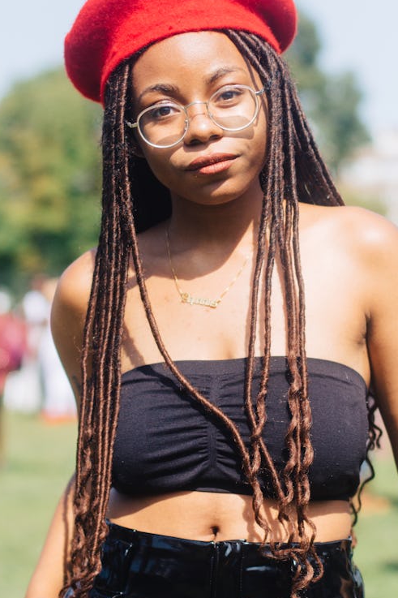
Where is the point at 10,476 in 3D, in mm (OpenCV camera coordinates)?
(-1892, 1787, 11803)

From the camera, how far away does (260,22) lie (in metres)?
2.26

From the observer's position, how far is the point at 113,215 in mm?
2383

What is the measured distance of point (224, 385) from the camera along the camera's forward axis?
2101mm

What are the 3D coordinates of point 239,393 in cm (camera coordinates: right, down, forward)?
(7, 17, 208)

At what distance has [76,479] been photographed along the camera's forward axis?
7.59 feet

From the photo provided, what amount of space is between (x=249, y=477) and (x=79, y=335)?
23.7 inches

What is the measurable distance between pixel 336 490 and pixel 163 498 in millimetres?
316

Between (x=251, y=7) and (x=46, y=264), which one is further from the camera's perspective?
(x=46, y=264)

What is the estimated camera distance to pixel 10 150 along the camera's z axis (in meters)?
52.0

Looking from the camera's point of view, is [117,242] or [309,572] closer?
[309,572]

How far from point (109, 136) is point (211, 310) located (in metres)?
0.41

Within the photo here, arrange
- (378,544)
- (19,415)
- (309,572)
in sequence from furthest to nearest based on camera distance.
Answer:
1. (19,415)
2. (378,544)
3. (309,572)

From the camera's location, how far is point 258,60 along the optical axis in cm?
221

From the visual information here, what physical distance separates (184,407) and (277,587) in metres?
0.36

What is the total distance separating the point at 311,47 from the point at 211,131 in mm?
55698

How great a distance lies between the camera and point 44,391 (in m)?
17.6

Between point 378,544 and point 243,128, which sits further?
point 378,544

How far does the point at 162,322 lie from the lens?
2.25 metres

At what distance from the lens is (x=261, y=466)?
2.06 metres

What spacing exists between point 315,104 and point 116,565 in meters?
56.9

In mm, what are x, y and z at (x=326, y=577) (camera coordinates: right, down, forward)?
(224, 489, 2048)

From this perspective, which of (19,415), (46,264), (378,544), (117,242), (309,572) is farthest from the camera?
(46,264)
